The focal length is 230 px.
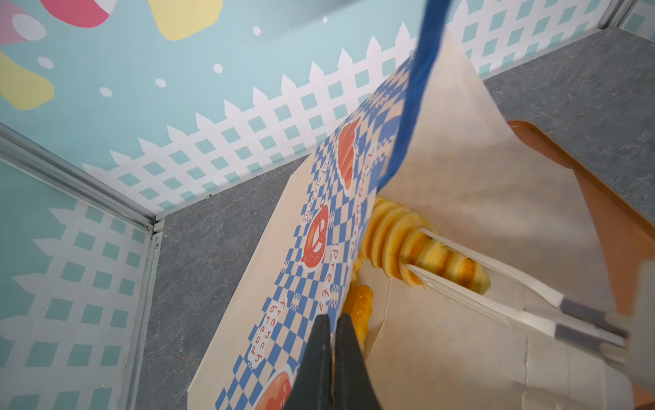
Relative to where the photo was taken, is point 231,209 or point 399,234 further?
point 231,209

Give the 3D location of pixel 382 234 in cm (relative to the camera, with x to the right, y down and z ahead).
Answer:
(4.9, 3.3, 22.1)

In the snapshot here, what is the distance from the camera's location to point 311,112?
0.501 metres

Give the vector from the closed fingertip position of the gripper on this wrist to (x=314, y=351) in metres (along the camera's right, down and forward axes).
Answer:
(-0.005, -0.005, -0.022)

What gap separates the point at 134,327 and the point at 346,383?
23.56 inches

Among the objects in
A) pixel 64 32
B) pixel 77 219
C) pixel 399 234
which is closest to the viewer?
pixel 399 234

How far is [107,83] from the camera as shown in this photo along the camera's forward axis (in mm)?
361

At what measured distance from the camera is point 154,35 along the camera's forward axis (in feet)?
1.107

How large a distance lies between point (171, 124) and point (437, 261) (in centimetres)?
49.8

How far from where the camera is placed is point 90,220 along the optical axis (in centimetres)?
45.9

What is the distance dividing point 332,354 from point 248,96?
459mm

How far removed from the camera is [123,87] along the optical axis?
0.371m

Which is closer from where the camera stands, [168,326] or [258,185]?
[168,326]

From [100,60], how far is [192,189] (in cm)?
27.7

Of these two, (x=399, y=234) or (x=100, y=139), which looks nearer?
(x=399, y=234)

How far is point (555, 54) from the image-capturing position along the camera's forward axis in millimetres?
507

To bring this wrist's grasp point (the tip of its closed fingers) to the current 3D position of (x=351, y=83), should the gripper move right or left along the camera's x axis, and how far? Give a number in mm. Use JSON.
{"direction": "right", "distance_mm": 42}

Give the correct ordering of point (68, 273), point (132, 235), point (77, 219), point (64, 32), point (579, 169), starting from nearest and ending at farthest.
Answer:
point (64, 32), point (579, 169), point (68, 273), point (77, 219), point (132, 235)

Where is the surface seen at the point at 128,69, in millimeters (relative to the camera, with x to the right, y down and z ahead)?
(-320, -188, 357)

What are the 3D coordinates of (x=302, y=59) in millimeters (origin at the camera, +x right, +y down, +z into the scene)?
(-54, -237, 420)

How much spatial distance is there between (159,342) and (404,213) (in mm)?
452

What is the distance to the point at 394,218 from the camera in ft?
0.726

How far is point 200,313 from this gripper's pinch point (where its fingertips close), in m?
0.401

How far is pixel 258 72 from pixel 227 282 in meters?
0.359

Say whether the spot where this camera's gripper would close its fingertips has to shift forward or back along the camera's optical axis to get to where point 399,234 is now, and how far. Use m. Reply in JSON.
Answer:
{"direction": "forward", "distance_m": 0.116}

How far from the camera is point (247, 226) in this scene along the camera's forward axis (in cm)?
46.7

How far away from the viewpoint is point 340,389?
0.204ft
